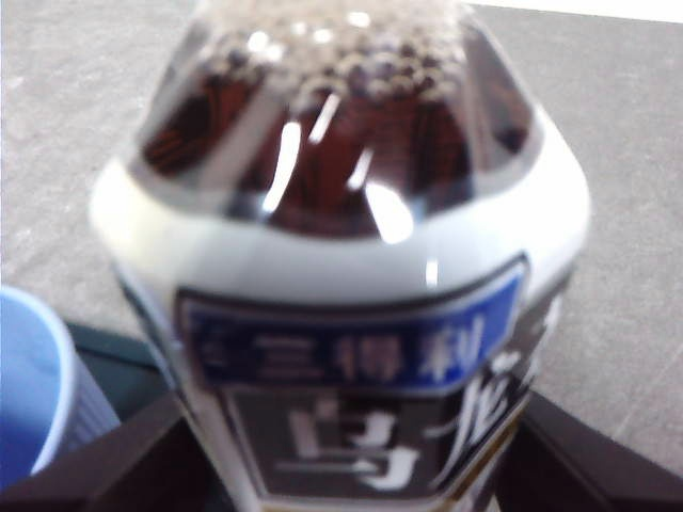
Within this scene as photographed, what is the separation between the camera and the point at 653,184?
293mm

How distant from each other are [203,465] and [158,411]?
1.7 cm

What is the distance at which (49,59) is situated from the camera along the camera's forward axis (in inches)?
16.15

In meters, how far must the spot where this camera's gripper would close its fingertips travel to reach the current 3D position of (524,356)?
0.10

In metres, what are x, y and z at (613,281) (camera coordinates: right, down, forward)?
(0.135, 0.014, 0.249)

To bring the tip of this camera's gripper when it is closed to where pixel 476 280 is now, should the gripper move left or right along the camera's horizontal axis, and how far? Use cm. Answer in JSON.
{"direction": "right", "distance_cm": 2.2}

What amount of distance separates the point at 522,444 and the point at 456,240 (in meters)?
0.04

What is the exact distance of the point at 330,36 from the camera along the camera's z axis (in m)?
0.09

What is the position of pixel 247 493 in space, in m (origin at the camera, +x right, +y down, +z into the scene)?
(-0.013, 0.030, 0.062)

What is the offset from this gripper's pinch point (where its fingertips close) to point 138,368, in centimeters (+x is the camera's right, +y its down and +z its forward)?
(-9.8, 2.3, 9.9)

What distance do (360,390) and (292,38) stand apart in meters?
0.07

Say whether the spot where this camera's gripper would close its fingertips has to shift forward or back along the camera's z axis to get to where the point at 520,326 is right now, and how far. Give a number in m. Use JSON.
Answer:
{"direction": "forward", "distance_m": 0.057}

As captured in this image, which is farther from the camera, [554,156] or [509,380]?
[554,156]

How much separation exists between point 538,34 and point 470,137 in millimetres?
324

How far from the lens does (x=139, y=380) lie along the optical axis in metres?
0.22

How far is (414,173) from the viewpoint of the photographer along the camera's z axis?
0.08m

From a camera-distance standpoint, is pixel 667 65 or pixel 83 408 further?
pixel 667 65

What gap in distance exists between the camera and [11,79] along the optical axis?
39.1 cm

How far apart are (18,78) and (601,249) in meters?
0.45

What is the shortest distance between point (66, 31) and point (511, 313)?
0.49m

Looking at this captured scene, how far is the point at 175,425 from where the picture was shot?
0.09 meters

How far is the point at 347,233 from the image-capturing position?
6.2cm

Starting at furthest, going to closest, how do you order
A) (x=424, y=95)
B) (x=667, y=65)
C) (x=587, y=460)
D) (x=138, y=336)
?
(x=667, y=65) → (x=138, y=336) → (x=424, y=95) → (x=587, y=460)

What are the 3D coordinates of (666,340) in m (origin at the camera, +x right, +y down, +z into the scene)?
(0.148, 0.040, 0.226)

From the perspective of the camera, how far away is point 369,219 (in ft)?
0.21

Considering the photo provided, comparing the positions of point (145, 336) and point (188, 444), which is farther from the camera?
point (145, 336)

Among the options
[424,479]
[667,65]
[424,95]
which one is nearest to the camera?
[424,479]
